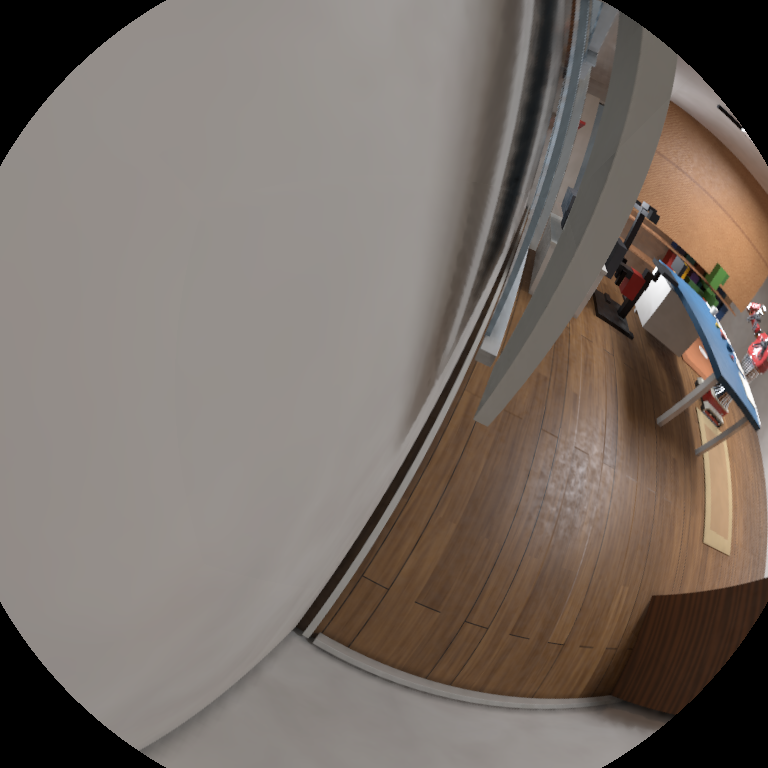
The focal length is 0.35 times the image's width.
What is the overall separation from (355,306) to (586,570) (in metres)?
1.677

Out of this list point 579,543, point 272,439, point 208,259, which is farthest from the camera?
point 579,543

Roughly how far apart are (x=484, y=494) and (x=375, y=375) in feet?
3.885

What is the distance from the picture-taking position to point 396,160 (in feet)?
0.293

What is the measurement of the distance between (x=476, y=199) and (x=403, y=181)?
0.206m

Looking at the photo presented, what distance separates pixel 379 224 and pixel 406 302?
0.091 metres

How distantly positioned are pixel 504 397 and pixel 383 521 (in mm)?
783

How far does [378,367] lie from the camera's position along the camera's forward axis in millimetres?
209

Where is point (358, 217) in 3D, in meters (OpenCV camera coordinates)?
(-0.010, -0.067, 0.092)

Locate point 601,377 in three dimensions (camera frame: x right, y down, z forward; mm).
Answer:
(1676, -50, 1573)

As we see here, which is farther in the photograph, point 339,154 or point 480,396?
point 480,396

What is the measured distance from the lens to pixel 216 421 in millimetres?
75

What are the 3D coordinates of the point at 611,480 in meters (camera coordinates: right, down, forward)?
(1.406, 0.596, 1.143)

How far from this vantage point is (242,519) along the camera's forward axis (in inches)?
4.44

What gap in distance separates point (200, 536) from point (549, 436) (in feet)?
5.333

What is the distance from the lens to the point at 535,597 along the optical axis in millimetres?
836

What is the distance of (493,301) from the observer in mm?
1790

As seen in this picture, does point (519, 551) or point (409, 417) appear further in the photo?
point (519, 551)

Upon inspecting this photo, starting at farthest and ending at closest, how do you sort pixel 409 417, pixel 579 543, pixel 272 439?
1. pixel 579 543
2. pixel 409 417
3. pixel 272 439

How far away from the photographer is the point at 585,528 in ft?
3.298

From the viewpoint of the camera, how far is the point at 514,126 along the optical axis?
0.820 ft

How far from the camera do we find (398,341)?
8.90 inches

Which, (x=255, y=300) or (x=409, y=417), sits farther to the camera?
(x=409, y=417)
